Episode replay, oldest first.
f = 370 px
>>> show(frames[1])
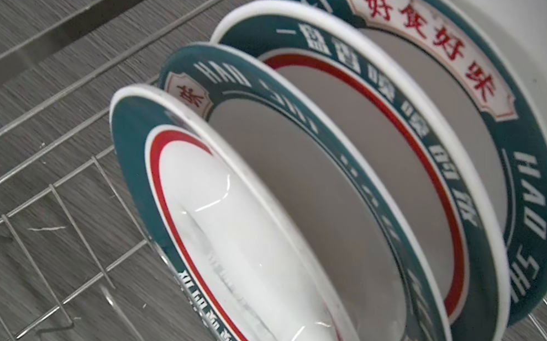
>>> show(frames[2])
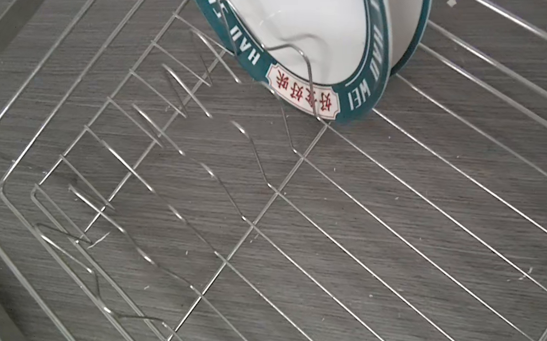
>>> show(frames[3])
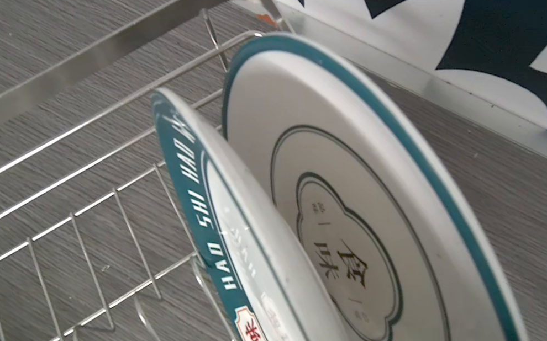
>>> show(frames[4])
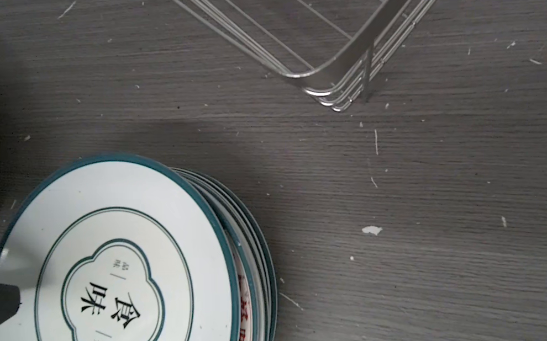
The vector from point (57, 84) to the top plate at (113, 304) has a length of 21.5 centimetres.
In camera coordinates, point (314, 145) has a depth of 26.8 centimetres.
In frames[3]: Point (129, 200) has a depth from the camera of 27.8 centimetres.
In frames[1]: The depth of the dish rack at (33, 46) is 30.1 centimetres.
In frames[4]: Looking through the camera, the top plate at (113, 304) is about 24.4 centimetres away.
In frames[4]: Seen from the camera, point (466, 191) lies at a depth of 22.7 centimetres.
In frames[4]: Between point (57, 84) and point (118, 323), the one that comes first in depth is point (118, 323).
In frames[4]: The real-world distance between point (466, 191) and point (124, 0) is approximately 32.2 centimetres.
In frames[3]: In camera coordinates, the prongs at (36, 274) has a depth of 27.0 centimetres.
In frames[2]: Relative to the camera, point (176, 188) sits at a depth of 33.1 centimetres.
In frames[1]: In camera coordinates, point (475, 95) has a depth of 11.9 centimetres.
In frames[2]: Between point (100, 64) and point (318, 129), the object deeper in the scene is point (100, 64).
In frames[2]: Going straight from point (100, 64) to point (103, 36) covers 2.9 centimetres.
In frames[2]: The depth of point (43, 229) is 35.7 centimetres.
